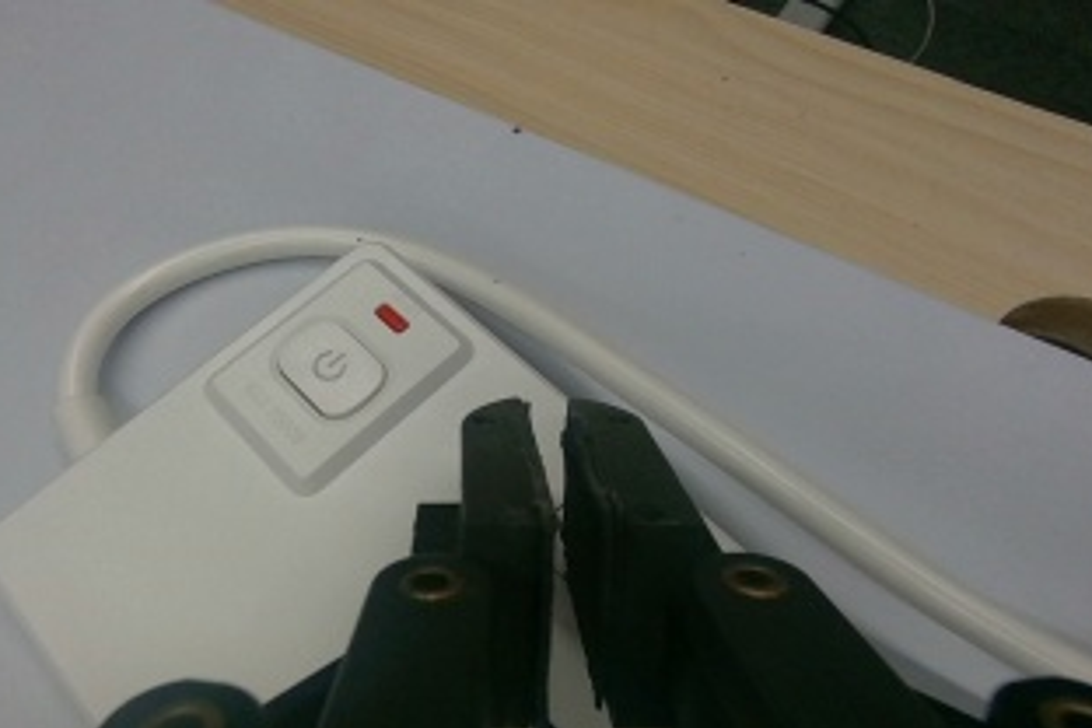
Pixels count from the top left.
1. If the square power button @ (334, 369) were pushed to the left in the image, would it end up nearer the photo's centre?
no
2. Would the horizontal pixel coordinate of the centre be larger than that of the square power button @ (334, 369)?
yes
